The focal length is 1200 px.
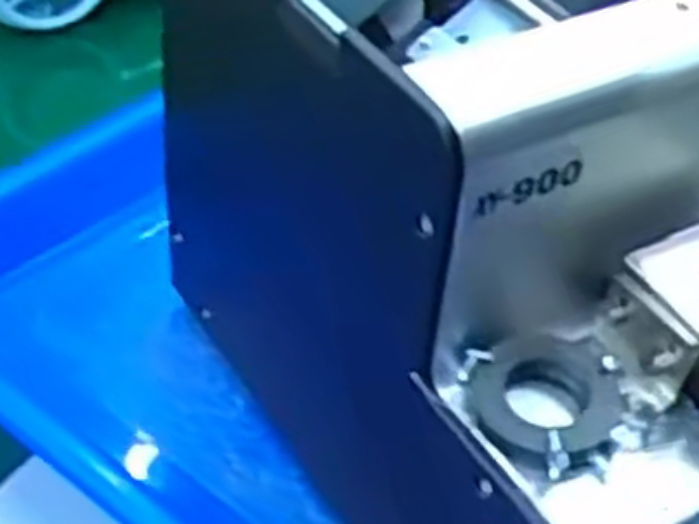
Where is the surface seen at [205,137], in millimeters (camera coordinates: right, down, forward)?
(-40, -34, 330)

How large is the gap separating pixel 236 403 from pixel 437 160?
149 millimetres

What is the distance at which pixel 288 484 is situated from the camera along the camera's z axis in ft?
1.08

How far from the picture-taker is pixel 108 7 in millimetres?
536

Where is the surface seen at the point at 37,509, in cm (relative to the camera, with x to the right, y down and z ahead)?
(-8.4, 6.6, 32.4)

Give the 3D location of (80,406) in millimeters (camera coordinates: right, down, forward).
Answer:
(-75, 40, 335)

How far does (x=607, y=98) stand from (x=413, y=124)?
0.133 feet

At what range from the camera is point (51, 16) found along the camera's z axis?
1.677 ft

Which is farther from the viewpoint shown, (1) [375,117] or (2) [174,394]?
(2) [174,394]

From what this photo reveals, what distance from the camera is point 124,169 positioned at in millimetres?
406

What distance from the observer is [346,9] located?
29.5 centimetres

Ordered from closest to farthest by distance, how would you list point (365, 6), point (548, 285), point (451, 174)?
point (451, 174) → point (548, 285) → point (365, 6)

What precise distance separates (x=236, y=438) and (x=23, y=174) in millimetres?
117

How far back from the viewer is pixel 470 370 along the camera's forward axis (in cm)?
24.9

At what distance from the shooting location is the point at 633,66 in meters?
0.24

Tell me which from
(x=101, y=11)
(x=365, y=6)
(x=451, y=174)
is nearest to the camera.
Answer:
(x=451, y=174)

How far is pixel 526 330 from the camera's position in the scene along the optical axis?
0.26 metres

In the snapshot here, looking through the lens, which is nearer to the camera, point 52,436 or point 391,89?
point 391,89

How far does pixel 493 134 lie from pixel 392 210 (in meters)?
0.03

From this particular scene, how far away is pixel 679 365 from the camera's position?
0.25m

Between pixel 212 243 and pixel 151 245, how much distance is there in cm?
5.9

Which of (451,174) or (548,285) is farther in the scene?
(548,285)

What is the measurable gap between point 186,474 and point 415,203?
0.13 m
